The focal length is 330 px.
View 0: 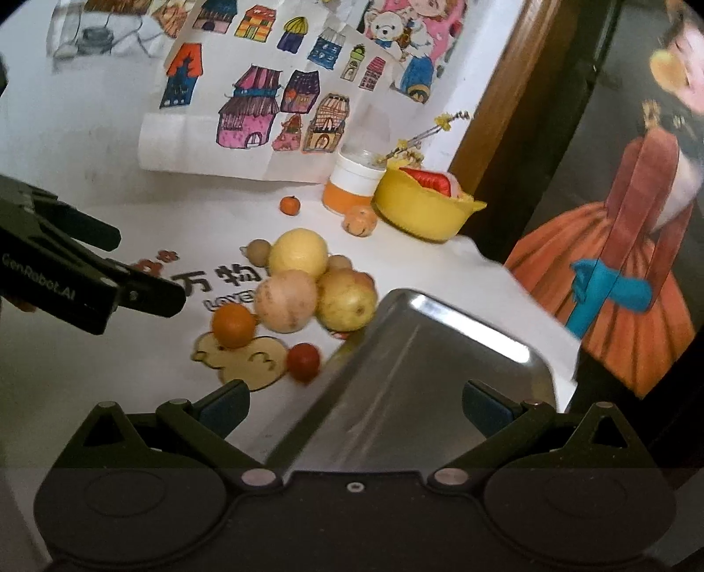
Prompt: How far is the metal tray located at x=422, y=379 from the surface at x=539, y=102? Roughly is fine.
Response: about 742 millimeters

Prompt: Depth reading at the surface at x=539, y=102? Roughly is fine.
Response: about 589 millimeters

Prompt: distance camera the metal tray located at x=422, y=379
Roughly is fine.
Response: about 266 millimeters

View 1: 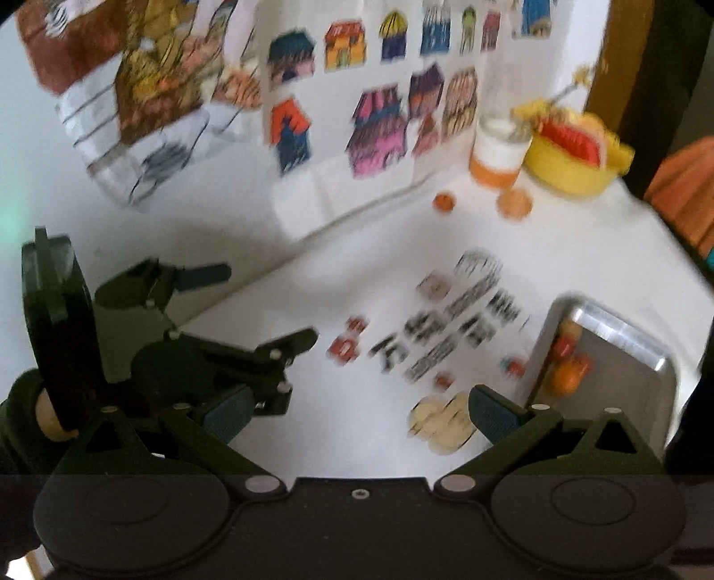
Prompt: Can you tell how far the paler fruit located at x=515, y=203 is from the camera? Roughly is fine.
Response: about 402 millimeters

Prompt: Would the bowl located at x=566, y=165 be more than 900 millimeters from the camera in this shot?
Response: no

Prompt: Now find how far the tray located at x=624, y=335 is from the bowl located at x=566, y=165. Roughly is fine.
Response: about 249 millimeters

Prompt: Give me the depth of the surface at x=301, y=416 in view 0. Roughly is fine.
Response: about 185 millimeters

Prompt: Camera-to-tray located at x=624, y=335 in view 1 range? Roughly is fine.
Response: about 314 millimeters

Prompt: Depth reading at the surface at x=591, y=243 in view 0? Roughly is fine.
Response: about 667 millimeters

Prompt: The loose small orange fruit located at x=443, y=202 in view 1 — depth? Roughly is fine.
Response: about 424 millimeters

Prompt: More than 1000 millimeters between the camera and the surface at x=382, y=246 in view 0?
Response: no

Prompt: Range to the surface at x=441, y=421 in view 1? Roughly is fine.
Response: about 294 millimeters

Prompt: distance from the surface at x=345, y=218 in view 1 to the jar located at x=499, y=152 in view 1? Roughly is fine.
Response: about 235 millimeters

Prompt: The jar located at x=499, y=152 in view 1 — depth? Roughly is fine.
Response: about 396 millimeters

